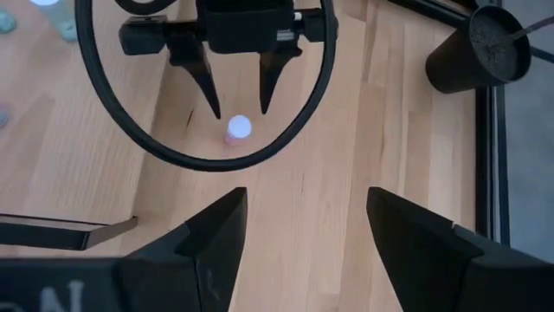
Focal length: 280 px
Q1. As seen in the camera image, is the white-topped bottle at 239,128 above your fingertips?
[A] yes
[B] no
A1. [A]

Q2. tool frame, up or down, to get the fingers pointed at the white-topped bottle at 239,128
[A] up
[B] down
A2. [B]

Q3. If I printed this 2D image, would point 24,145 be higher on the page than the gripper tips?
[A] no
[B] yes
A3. [B]

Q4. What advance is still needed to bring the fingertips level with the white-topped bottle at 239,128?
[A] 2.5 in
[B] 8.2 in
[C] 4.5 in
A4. [B]

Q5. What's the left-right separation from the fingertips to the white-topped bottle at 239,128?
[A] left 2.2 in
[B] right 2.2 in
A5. [A]

